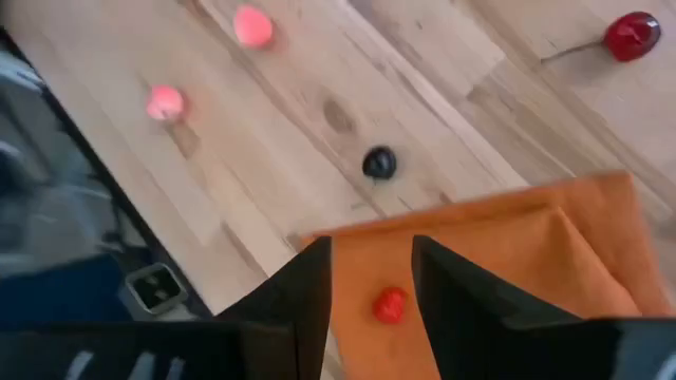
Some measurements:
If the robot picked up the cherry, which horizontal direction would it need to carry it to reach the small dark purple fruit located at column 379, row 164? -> Left.
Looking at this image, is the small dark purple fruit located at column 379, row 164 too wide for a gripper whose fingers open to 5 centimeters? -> No.
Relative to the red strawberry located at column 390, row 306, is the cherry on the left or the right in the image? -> Right.
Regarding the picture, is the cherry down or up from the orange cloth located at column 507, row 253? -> Up.
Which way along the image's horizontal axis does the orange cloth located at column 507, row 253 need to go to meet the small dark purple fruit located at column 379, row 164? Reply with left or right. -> Left.
